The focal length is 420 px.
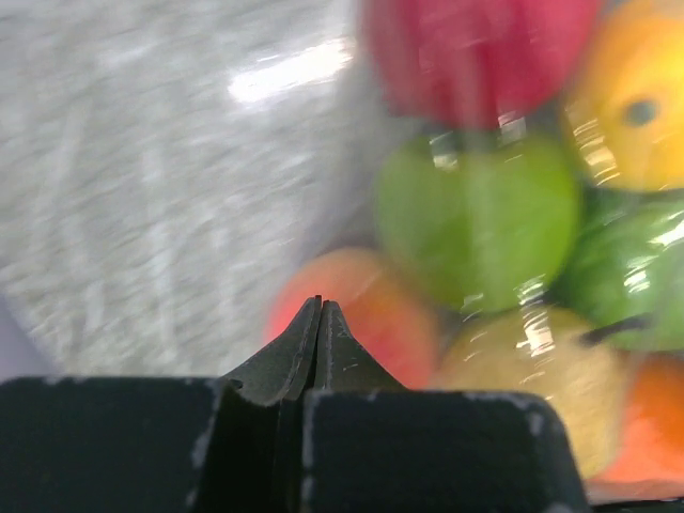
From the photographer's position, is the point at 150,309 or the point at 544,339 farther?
the point at 150,309

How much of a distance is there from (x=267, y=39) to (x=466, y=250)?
0.432 feet

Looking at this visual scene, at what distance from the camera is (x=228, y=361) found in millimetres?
264

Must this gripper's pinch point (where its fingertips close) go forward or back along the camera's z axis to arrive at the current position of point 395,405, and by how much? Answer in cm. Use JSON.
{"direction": "back", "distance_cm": 11.7}

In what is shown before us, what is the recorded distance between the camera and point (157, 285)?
24.7cm

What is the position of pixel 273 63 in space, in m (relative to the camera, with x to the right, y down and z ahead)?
(-0.032, -0.092, 0.195)

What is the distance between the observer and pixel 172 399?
3.3cm

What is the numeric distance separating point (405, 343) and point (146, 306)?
16.5 cm

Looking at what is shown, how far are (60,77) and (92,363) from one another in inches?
6.89

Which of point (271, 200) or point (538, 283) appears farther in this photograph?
point (271, 200)

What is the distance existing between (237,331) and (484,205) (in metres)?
0.17

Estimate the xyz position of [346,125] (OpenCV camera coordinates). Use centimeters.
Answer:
(0.3, -6.5, 20.4)

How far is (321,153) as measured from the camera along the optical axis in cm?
21.0

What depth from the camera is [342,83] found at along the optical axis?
7.74 inches

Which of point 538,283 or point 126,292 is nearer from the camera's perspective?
point 538,283

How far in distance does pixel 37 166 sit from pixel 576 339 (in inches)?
10.76

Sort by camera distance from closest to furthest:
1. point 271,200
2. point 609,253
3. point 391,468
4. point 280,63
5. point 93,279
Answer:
1. point 391,468
2. point 609,253
3. point 280,63
4. point 271,200
5. point 93,279

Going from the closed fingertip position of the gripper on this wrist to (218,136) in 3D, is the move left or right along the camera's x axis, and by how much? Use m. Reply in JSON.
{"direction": "left", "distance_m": 0.056}

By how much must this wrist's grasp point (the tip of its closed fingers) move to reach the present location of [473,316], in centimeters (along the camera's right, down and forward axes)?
(5.9, 0.5, 1.7)

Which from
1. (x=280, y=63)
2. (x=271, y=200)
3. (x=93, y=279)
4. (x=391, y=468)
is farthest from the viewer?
(x=93, y=279)

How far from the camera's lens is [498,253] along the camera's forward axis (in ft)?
0.51

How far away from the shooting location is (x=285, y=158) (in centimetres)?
21.2

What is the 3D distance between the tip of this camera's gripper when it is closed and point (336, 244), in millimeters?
83

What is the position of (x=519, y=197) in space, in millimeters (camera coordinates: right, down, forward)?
(65, -23, 151)

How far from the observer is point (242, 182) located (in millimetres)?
218

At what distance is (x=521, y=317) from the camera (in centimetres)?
16.0
